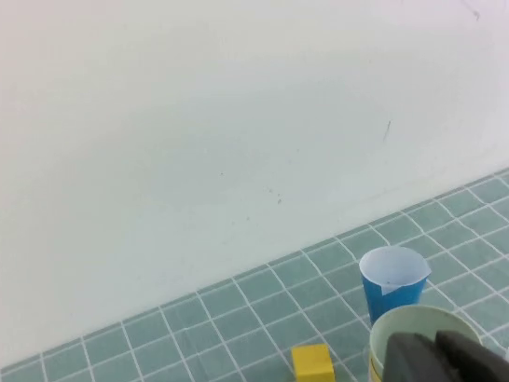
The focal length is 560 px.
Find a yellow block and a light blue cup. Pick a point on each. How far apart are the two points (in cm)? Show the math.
Yellow block: at (313, 365), depth ≈ 55.0 cm
Light blue cup: at (395, 272), depth ≈ 53.4 cm
Gap across the image ≈ 11.8 cm
Depth gap = 55.0 - 53.4 = 1.6 cm
Distance = √(gap across the image² + depth gap²) = √(11.8² + 1.6²) = 11.9 cm
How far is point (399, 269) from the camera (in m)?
0.531
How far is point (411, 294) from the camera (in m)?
0.497
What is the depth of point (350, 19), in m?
0.595
